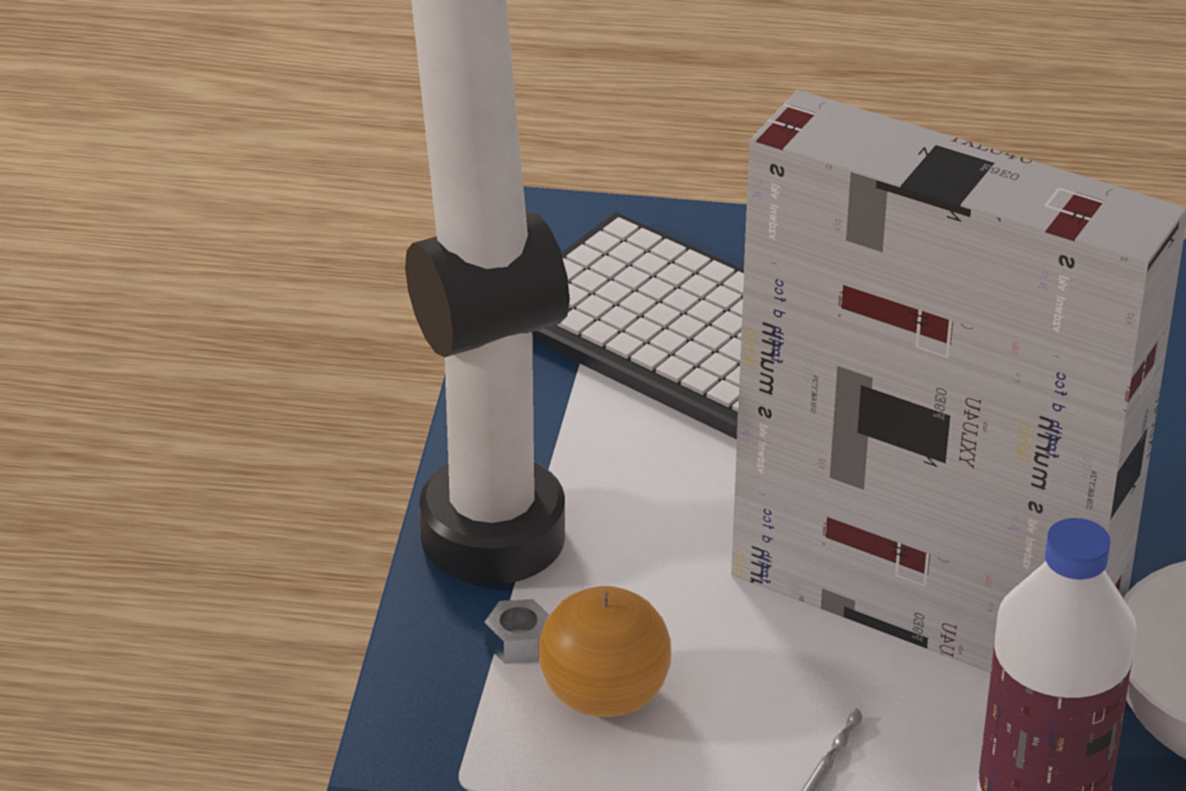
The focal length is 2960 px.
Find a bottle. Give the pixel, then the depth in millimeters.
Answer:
[1059,671], 1423 millimeters

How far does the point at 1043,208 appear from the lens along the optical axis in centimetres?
143.1

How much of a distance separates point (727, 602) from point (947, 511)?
0.509ft

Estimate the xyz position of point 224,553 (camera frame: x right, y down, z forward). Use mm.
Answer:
(-326, 140, 2623)

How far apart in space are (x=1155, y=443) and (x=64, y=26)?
1866 millimetres

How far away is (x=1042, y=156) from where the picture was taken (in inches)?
122.72

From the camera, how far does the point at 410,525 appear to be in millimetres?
1696

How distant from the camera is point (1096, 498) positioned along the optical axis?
1.49m

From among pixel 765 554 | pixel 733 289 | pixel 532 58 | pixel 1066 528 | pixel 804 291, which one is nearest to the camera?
pixel 1066 528

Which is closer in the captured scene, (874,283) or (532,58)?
(874,283)

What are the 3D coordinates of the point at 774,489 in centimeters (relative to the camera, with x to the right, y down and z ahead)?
(9.8, 5.1, 160.6)

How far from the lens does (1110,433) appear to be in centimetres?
146.5

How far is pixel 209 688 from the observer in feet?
8.17

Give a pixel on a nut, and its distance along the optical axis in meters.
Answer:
[512,621], 1.621 meters

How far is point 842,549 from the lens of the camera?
5.264 ft

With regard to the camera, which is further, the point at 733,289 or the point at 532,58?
the point at 532,58

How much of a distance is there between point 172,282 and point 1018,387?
5.226ft

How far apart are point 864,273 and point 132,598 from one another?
123.7 cm

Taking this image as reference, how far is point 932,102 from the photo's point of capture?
319.7 cm
